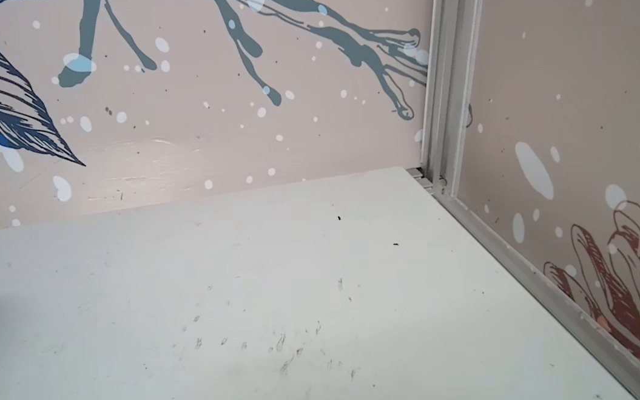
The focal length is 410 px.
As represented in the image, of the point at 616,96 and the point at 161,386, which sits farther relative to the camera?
the point at 616,96

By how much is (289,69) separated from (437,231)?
0.253m

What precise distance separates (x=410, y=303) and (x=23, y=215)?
44.7cm

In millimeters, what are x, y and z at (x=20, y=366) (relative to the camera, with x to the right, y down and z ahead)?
(-207, 108, 270)

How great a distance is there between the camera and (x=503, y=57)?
0.433 meters

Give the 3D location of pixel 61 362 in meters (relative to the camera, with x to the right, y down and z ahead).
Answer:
(-0.180, 0.106, 0.273)

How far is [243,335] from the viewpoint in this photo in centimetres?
28.8

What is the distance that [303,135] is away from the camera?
0.527 meters

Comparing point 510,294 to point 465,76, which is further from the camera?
point 465,76

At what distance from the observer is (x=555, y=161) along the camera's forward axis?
38.0 centimetres

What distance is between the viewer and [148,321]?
0.999ft

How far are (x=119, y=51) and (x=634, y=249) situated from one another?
510 mm

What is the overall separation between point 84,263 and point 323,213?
23.4cm

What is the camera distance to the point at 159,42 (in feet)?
1.496

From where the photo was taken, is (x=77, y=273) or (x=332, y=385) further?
(x=77, y=273)

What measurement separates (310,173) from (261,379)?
0.320 m

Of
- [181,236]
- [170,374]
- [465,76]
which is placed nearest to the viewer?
[170,374]

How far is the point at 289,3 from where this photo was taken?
18.77 inches

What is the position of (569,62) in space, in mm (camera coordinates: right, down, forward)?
(207, -105, 351)

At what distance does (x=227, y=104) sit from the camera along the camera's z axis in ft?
1.622

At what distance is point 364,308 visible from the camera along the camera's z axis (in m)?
0.308

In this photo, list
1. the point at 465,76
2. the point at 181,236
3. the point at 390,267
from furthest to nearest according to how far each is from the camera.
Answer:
the point at 465,76 > the point at 181,236 > the point at 390,267

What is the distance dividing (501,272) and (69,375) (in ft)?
1.088
